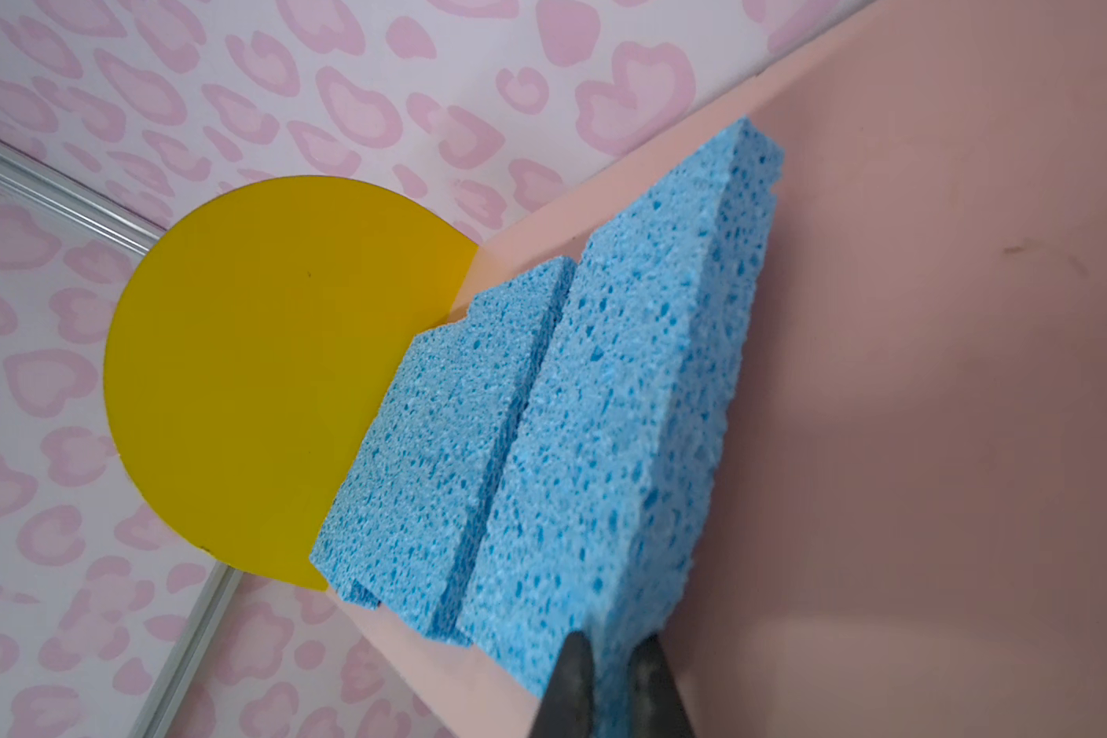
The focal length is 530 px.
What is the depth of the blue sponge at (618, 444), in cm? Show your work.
Real size ~ 11.7 cm
Endpoints: (542, 692), (714, 137)
Size in pixels = sqrt((714 - 542)**2 + (692 - 137)**2) = 581 px
Distance from the camera = focal length * real size / size in pixels = 530 * 11.7 / 581 = 10.7 cm
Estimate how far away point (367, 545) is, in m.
0.208
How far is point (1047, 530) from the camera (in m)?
0.068
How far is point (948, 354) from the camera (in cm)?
8.7
